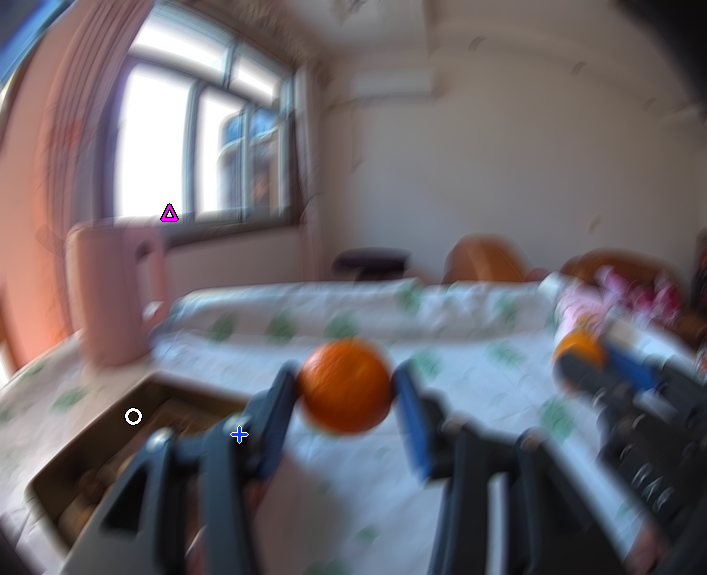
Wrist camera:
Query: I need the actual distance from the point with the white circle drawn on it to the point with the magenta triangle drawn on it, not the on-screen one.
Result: 1331 mm
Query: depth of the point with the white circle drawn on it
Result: 184 mm
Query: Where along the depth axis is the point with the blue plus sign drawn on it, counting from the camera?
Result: 70 mm
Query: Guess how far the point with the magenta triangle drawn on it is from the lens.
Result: 1140 mm
